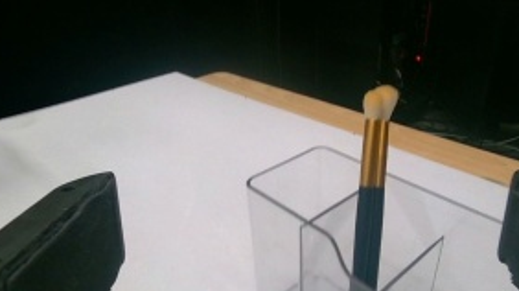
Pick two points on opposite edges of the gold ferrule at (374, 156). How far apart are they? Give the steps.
Real size ≈ 3.4 cm
Edges: (372, 187), (377, 121)
Size in the image = √((377 - 372)² + (187 - 121)²) = 66 px
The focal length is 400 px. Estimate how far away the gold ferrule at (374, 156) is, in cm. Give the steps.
Distance from the camera = focal length × real size / size in the image = 400 × 3.4 / 66 = 20.6 cm
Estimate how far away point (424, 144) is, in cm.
49.0
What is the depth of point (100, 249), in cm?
8.0
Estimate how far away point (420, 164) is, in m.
0.416
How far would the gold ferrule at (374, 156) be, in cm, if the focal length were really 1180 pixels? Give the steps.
Distance from the camera = focal length × real size / size in the image = 1180 × 3.4 / 66 = 60.8 cm
